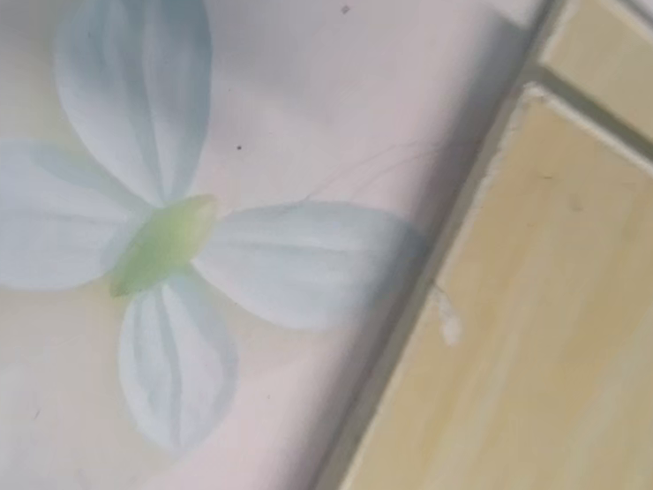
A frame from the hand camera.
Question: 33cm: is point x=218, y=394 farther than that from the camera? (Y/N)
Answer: N

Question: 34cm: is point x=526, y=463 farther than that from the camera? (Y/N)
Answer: N

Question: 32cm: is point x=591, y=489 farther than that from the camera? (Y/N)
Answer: N

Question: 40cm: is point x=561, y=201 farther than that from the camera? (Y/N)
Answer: N

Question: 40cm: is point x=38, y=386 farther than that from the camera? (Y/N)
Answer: N

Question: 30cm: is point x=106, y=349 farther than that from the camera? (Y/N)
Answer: N

